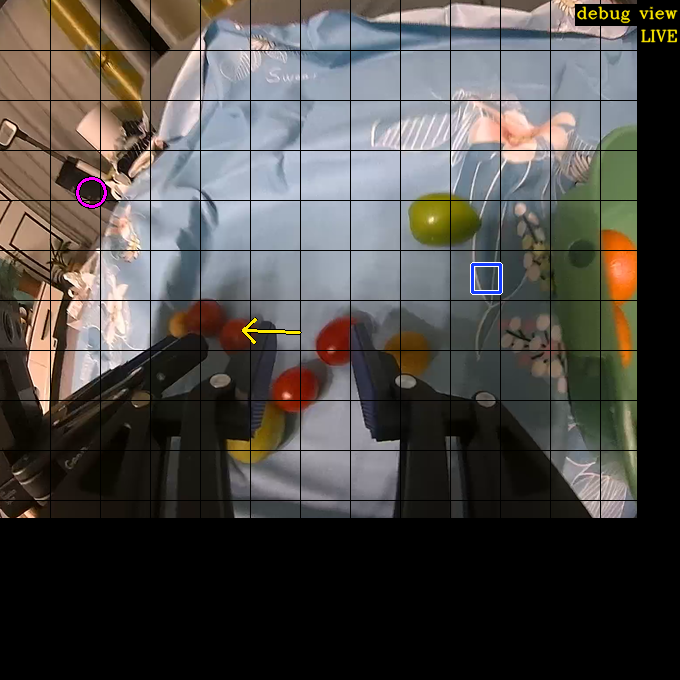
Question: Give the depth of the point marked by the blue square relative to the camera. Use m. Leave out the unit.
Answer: 0.137

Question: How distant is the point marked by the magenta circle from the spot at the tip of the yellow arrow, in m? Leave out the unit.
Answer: 1.376

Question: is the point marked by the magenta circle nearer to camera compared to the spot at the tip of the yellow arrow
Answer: No.

